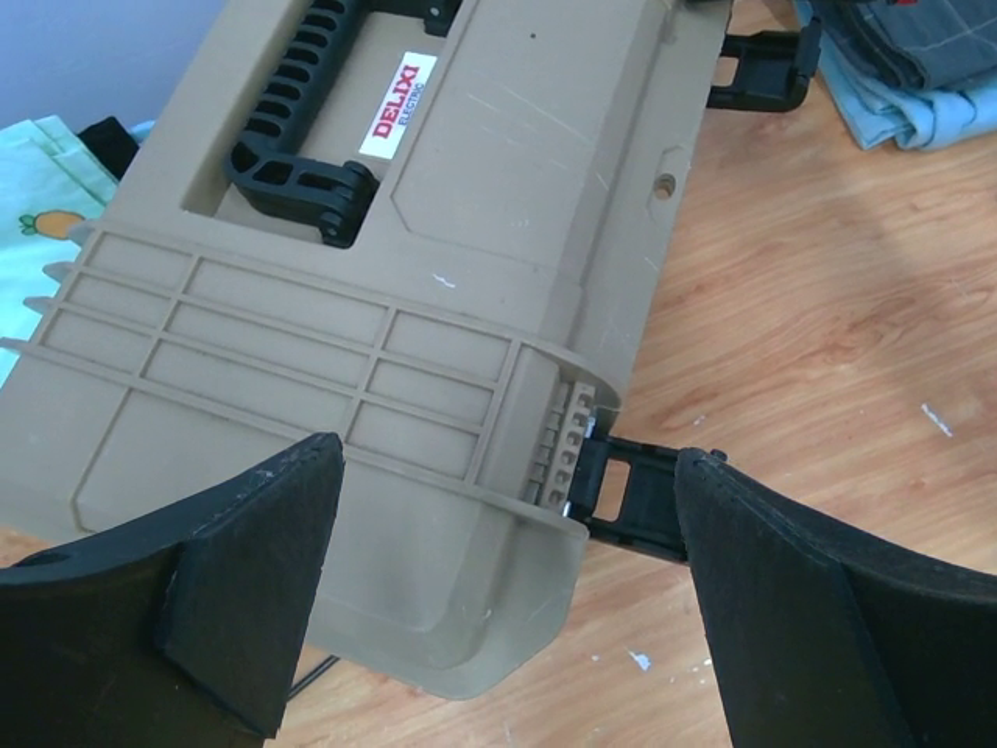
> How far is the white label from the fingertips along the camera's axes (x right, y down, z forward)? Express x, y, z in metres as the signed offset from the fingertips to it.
(-0.047, -0.147, 0.127)
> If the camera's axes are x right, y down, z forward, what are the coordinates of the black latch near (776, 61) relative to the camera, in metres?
(0.152, -0.179, 0.339)
